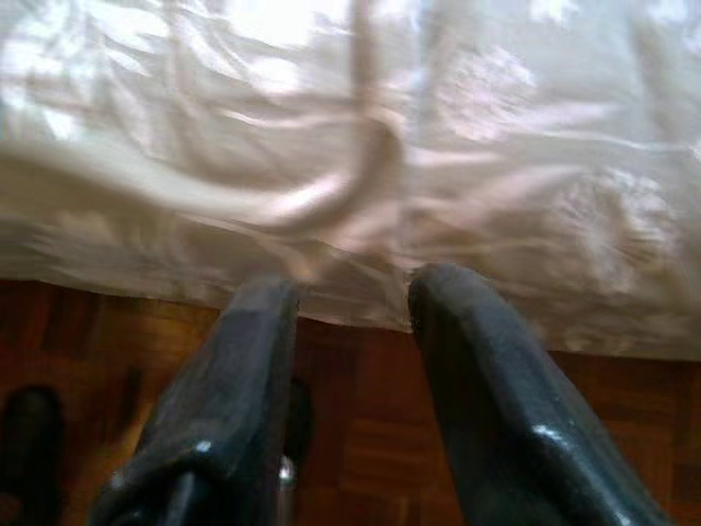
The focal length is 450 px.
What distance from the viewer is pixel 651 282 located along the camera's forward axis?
28.7cm

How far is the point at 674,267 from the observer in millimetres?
276

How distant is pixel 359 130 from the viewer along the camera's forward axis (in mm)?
243

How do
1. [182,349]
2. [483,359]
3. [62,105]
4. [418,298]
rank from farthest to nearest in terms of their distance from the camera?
[182,349] → [62,105] → [418,298] → [483,359]

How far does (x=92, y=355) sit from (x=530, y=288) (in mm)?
656

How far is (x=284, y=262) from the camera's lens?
0.288 metres

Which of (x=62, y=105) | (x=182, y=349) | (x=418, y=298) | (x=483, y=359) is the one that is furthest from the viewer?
(x=182, y=349)

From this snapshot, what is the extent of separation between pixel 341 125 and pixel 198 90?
81mm

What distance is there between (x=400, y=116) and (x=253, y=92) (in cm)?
8.3

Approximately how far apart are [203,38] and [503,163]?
183 mm

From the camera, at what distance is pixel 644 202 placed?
255 millimetres

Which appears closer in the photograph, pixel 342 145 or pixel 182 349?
pixel 342 145

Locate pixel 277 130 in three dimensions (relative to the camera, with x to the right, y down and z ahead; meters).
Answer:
(-0.038, -0.072, 0.243)

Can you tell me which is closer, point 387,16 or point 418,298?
point 418,298

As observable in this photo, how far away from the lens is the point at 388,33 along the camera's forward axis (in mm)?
241

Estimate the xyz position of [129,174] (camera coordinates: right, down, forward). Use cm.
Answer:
(-12.2, -4.8, 24.7)

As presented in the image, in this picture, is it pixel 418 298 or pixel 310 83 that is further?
pixel 310 83

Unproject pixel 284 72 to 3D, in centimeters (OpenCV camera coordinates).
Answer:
(-3.4, -10.3, 24.1)

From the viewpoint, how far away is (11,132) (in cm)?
23.8

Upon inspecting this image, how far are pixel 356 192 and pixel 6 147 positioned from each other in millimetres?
197

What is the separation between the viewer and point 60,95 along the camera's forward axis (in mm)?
237

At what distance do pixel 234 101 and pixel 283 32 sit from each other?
1.85 inches

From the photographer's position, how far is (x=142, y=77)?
0.787 feet
